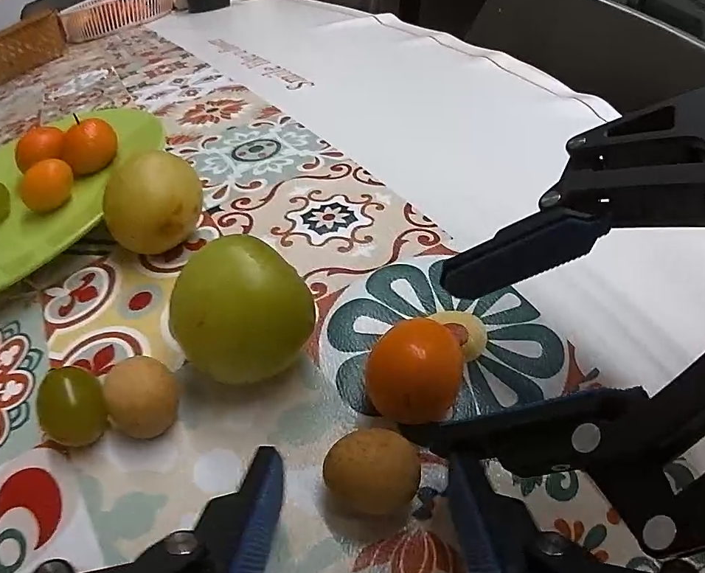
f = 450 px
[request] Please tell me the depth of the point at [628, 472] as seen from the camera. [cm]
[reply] around 7.5 cm
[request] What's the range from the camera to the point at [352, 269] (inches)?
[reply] around 7.9 in
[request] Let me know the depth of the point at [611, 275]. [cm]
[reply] around 20.4 cm
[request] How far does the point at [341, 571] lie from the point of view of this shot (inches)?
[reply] around 4.4 in
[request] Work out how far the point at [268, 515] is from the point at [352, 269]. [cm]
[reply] around 12.2 cm
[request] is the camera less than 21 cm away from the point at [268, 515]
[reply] yes
